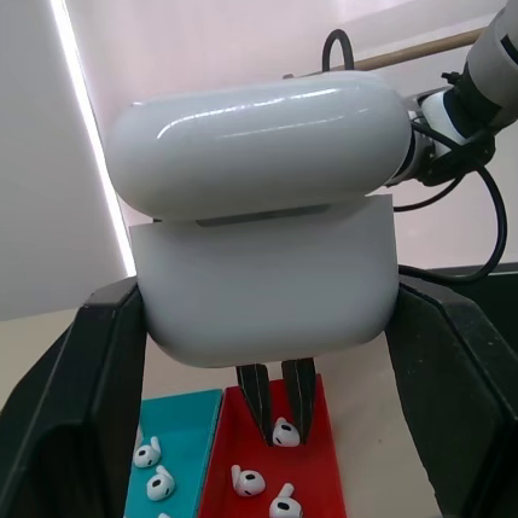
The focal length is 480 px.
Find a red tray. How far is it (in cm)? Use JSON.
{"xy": [307, 465], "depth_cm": 29.4}
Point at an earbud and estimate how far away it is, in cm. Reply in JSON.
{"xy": [248, 481], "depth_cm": 27.8}
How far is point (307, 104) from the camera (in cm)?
7.4
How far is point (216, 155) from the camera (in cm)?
7.3
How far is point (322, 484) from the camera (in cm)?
27.5
